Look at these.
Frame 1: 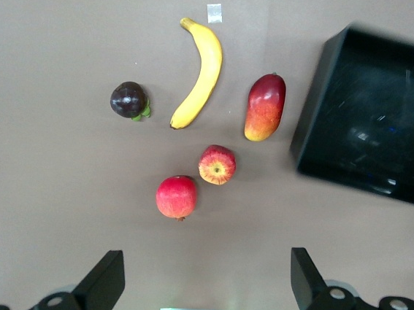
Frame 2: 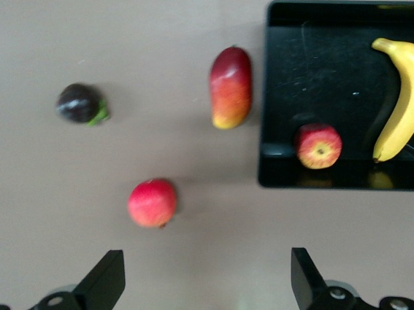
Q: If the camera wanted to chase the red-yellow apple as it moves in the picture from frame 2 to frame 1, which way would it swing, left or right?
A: left
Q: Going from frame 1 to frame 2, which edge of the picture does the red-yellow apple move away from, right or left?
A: left
